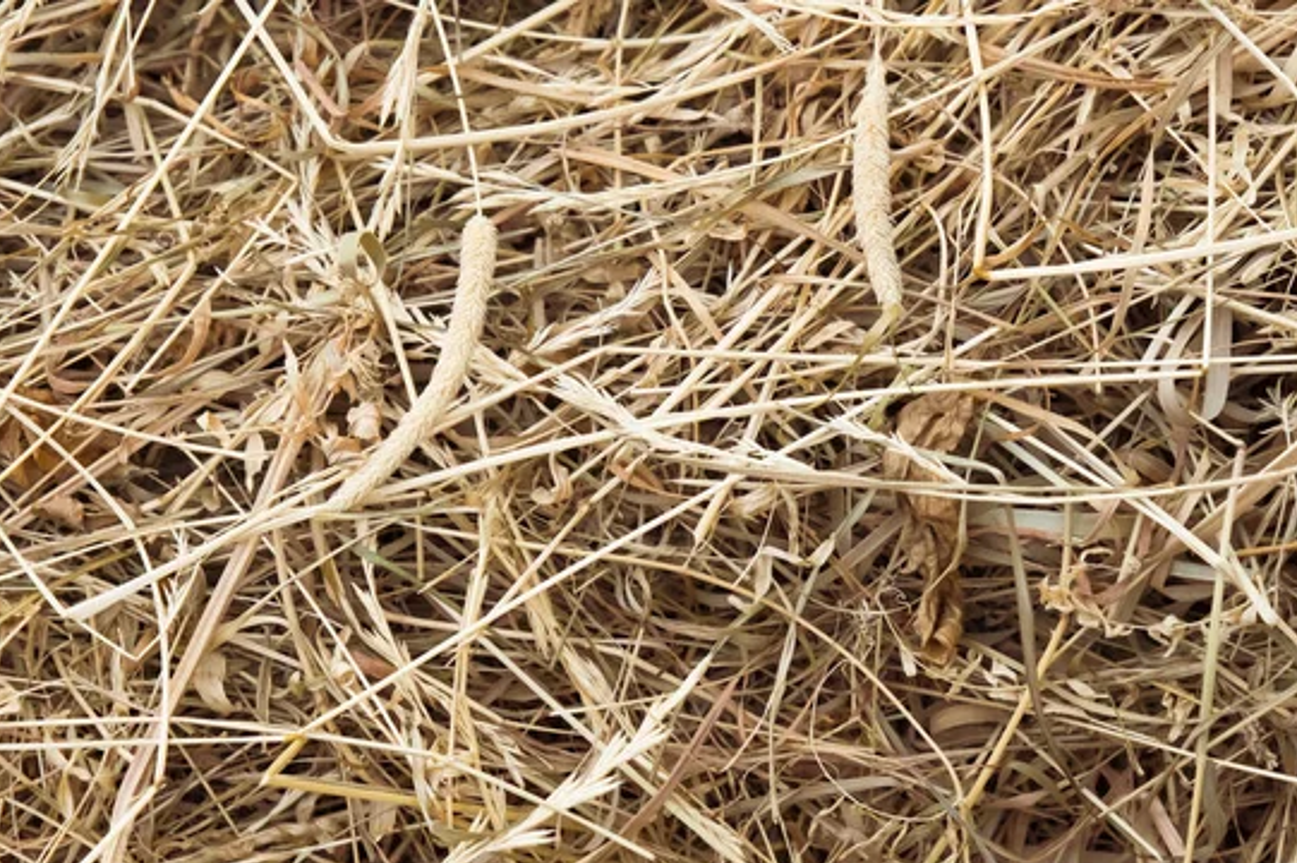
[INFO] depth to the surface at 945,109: 588 millimeters
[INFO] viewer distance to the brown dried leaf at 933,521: 568 millimeters
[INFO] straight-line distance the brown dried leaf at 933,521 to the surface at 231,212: 201 millimeters
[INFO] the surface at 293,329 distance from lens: 604 millimeters
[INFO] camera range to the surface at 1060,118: 595 millimeters
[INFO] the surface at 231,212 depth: 615 millimeters
